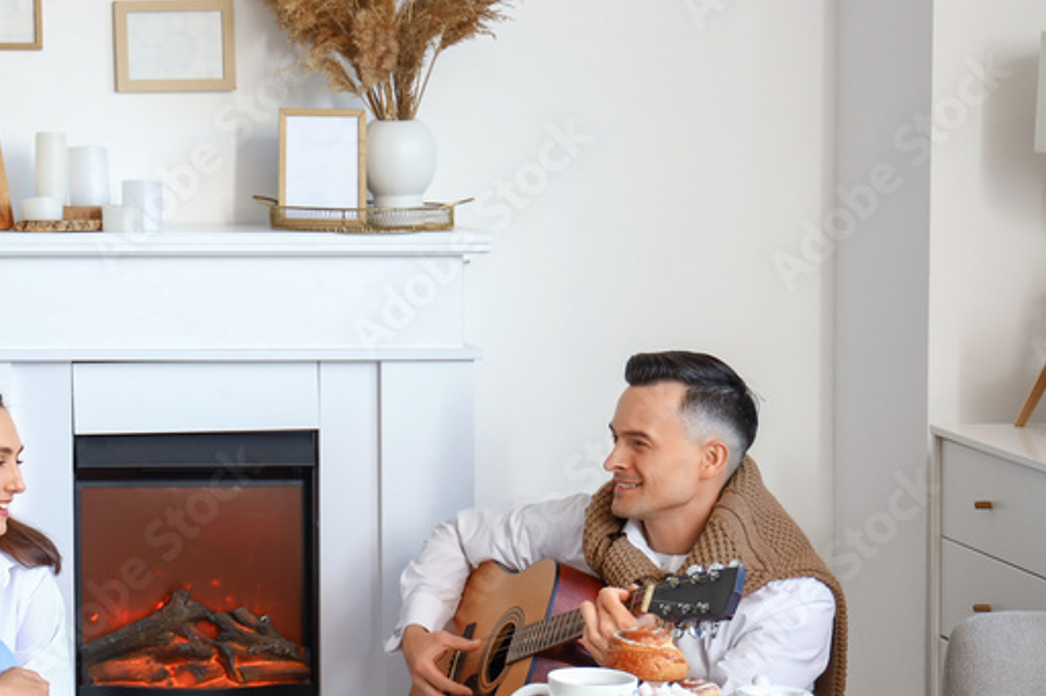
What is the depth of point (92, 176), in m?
3.62
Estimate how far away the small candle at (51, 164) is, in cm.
358.2
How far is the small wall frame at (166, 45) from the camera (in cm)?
376.2
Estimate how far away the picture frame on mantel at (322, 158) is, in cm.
360.2
